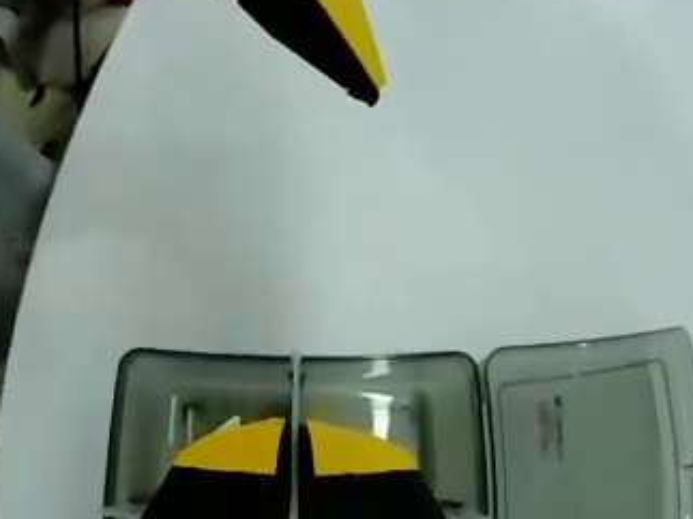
1. Need the closer of point 479,65 and point 267,337 to the camera. Format: JSON
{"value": "point 267,337"}
2. Need depth of point 33,232 from the camera. Give it in cm. Format: JSON
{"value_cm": 20.6}
3. Distance of point 664,31 from camera < 80 cm? Format: JSON
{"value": true}
